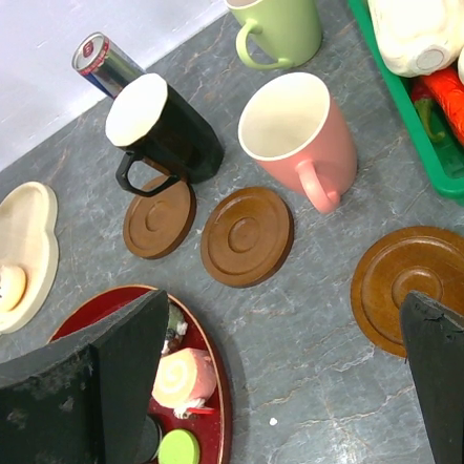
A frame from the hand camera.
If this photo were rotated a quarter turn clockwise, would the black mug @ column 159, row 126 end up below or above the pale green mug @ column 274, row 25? above
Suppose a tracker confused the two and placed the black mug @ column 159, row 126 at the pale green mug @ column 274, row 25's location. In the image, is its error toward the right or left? right
